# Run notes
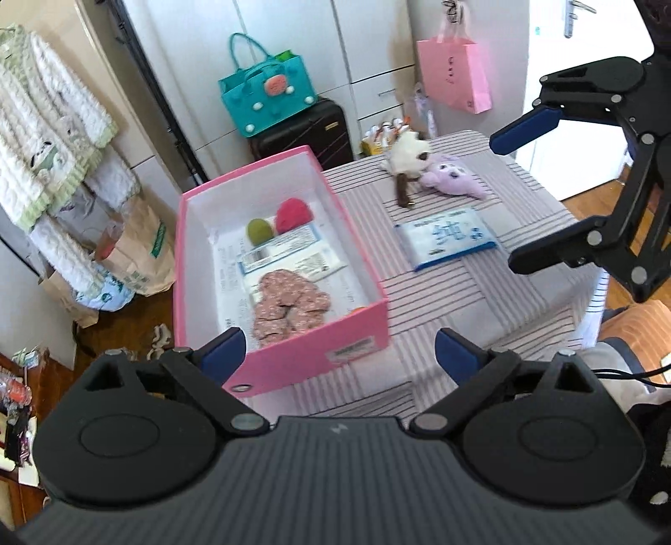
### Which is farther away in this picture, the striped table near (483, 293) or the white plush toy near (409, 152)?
the white plush toy

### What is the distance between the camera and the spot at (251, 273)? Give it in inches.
16.4 inches

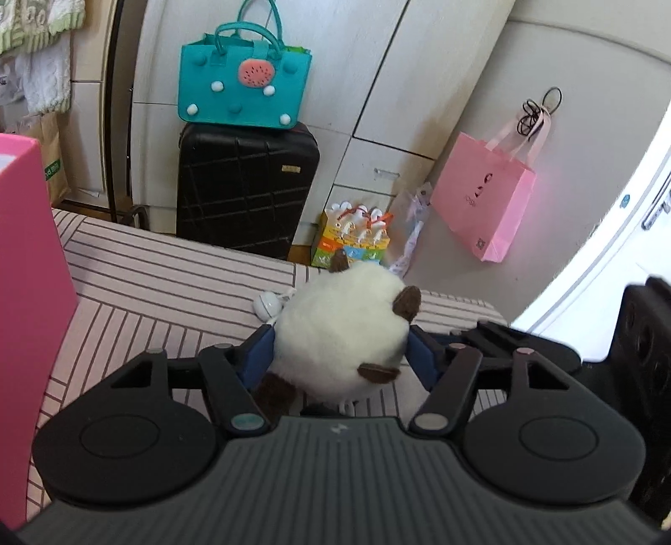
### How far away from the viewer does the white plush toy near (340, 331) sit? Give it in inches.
5.5 inches

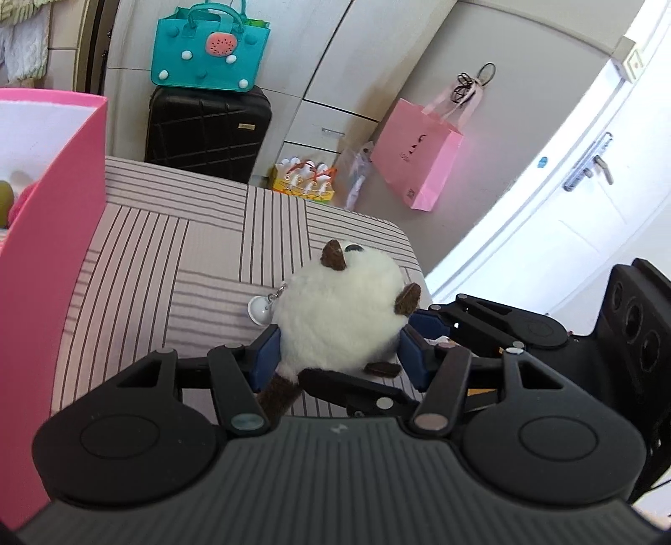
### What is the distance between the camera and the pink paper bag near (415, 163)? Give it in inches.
34.1 inches

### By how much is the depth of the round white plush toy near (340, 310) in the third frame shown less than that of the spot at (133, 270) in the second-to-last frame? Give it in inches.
1.5 inches

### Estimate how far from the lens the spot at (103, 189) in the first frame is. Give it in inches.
38.2 inches

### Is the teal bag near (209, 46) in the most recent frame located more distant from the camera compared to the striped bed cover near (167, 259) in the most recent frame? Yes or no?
yes

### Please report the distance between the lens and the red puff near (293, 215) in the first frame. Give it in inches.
17.9 inches

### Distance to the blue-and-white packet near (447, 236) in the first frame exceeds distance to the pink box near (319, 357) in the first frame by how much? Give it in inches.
4.4 inches

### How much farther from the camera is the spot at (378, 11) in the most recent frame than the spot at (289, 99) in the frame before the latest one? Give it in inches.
4.8 inches

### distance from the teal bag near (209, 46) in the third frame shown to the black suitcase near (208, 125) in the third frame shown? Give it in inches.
8.8 inches

